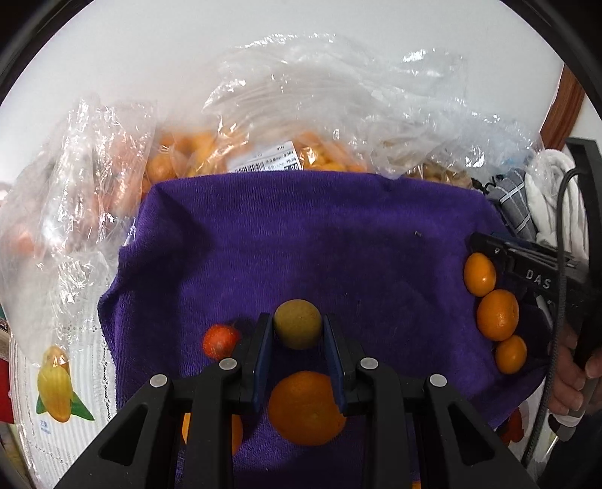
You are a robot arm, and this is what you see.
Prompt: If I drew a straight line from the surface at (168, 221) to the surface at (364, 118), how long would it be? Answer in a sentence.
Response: The distance of the surface at (168, 221) from the surface at (364, 118) is about 18.6 centimetres.

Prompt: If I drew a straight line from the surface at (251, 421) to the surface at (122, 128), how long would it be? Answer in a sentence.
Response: The distance of the surface at (251, 421) from the surface at (122, 128) is about 22.9 centimetres.

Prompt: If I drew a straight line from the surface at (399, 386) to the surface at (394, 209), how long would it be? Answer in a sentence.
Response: The distance of the surface at (399, 386) from the surface at (394, 209) is about 16.1 centimetres.

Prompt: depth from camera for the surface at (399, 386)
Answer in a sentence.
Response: The depth of the surface at (399, 386) is 6.3 centimetres.

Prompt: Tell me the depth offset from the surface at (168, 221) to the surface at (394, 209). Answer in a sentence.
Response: The front-to-back separation from the surface at (168, 221) back to the surface at (394, 209) is 5.8 centimetres.

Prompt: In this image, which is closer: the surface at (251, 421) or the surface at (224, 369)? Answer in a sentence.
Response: In this photo, of the surface at (251, 421) and the surface at (224, 369), the one closer to the camera is the surface at (224, 369).

